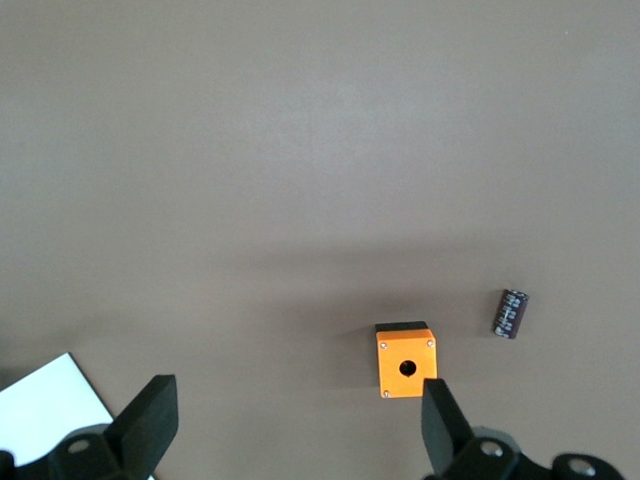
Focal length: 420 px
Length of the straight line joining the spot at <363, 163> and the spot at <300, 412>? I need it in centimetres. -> around 36.9 cm
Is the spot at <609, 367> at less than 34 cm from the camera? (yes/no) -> no
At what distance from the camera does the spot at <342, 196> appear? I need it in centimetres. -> around 56.2 cm
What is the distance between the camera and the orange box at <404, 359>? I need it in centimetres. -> around 52.6 cm
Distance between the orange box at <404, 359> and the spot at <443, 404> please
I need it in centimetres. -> around 41.8 cm
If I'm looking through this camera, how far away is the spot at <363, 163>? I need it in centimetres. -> around 55.4 cm
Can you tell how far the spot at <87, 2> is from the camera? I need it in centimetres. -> around 54.6 cm
